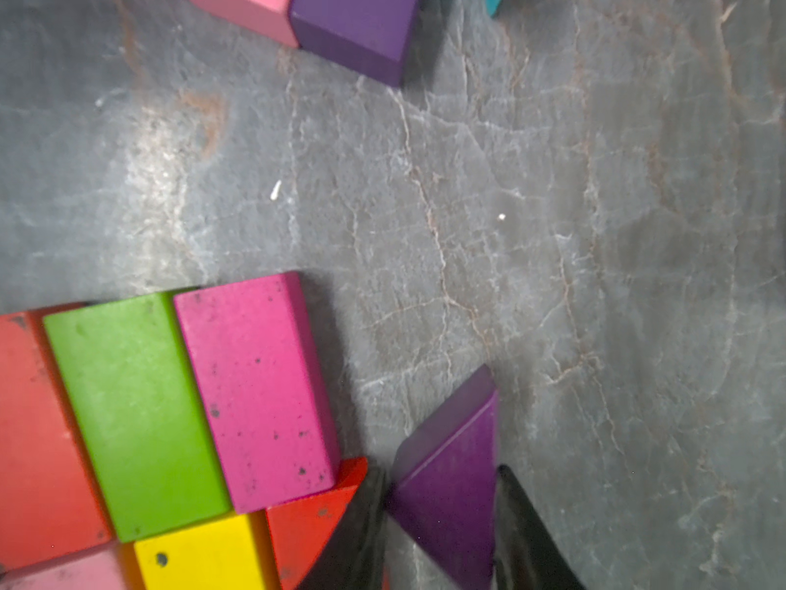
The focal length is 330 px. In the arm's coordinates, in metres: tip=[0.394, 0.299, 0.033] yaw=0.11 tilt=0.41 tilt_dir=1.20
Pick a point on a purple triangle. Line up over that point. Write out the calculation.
Purple triangle: pixel (450, 491)
Going straight down, the gripper lands at: (439, 482)
Error right in the image ~ 0.002 m
Error up in the image ~ 0.005 m, after correcting for the viewing angle (in raw pixels, the point is below the landing spot)
Image right, in the arm's axes = (cos(yaw), sin(yaw)) = (cos(0.11), sin(0.11)) = (0.994, 0.110)
Image up, in the arm's axes = (-sin(yaw), cos(yaw)) = (-0.110, 0.994)
Move = error right * image right + error up * image up = 0.002 * (0.994, 0.110) + 0.005 * (-0.110, 0.994) = (0.001, 0.005) m
New position = tip + move = (0.394, 0.299) + (0.001, 0.005) = (0.395, 0.304) m
Length of the move = sqrt(0.001**2 + 0.005**2) = 0.005 m
Lined up before the move (within 0.02 m)? 0.005 < 0.02, so yes
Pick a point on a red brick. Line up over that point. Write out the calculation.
Red brick: pixel (312, 516)
Going straight down, the gripper lands at: (439, 482)
Error right in the image ~ -0.037 m
Error up in the image ~ -0.012 m
Image right, in the arm's axes = (cos(yaw), sin(yaw)) = (cos(0.11), sin(0.11)) = (0.994, 0.110)
Image up, in the arm's axes = (-sin(yaw), cos(yaw)) = (-0.110, 0.994)
Move = error right * image right + error up * image up = -0.037 * (0.994, 0.110) + (-0.012) * (-0.110, 0.994) = (-0.035, -0.016) m
New position = tip + move = (0.394, 0.299) + (-0.035, -0.016) = (0.359, 0.283) m
Length of the move = sqrt((-0.035)**2 + (-0.016)**2) = 0.038 m
Lined up before the move (within 0.02 m)? 0.038 >= 0.02, so no
